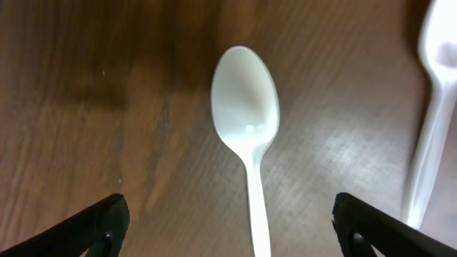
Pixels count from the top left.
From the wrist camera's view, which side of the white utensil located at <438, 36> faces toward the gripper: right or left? Left
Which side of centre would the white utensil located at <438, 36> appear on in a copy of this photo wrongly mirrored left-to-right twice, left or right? Right
